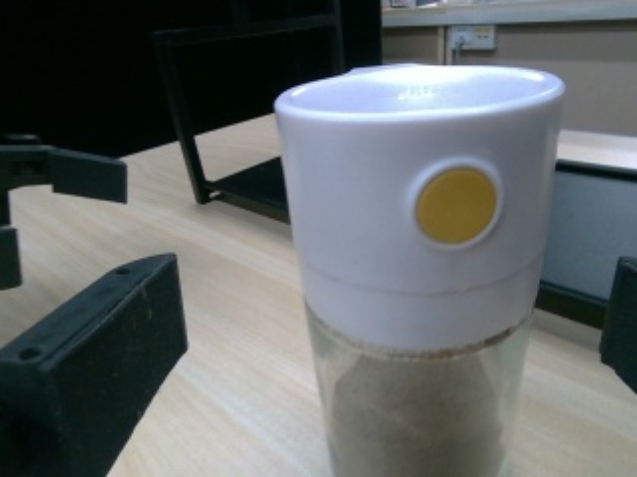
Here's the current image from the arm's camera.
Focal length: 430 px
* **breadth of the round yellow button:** 1.5 cm
